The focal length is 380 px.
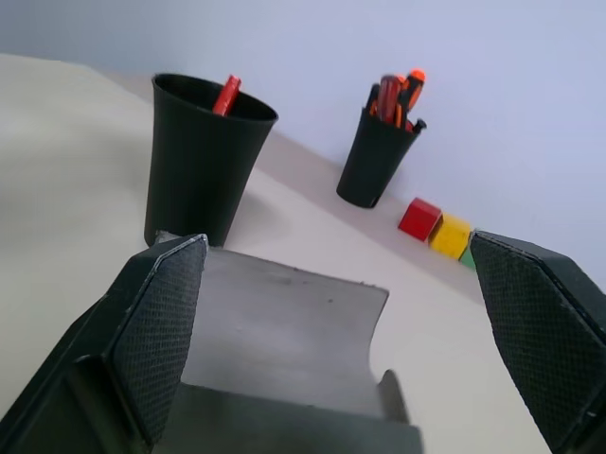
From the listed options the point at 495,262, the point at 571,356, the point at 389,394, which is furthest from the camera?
the point at 389,394

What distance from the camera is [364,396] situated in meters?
0.209

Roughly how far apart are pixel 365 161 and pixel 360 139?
0.097 ft

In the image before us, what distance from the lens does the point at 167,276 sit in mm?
75

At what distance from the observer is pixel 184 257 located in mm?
86

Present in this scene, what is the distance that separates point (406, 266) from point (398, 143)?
164 millimetres

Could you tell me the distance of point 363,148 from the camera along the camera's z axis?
481mm

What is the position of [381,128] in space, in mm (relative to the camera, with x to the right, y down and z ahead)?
(102, -122, 462)

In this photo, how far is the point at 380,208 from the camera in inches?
21.30

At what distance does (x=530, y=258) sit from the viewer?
75 mm

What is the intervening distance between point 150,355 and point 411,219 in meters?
0.457

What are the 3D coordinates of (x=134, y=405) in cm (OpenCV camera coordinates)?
(-2.7, 3.0, 6.1)

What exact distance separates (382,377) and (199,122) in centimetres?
18.9

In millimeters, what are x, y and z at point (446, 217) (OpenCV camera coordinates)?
(192, -12, 485)

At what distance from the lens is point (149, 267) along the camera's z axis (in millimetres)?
71

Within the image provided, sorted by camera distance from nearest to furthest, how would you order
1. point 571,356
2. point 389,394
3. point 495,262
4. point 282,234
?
point 571,356 < point 495,262 < point 389,394 < point 282,234

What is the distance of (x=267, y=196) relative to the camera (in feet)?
1.447

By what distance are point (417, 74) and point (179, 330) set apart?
50.1cm

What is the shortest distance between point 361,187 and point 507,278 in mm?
432

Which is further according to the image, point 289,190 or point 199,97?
point 289,190

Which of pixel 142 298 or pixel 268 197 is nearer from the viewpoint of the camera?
pixel 142 298

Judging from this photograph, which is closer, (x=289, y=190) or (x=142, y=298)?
(x=142, y=298)

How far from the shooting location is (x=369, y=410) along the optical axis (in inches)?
7.91
